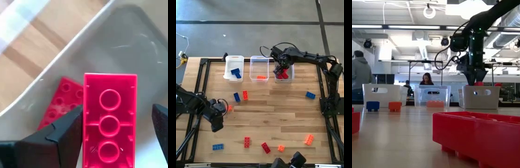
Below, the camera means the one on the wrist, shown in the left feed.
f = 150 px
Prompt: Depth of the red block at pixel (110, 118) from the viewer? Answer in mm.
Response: 89 millimetres

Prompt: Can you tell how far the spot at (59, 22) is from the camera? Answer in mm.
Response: 174 millimetres

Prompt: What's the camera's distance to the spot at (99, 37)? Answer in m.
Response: 0.174 metres

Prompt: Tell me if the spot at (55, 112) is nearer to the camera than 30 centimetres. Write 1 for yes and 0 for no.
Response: 1

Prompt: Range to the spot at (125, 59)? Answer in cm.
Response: 18.0 centimetres

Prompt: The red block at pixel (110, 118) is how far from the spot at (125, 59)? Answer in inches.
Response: 4.3 inches

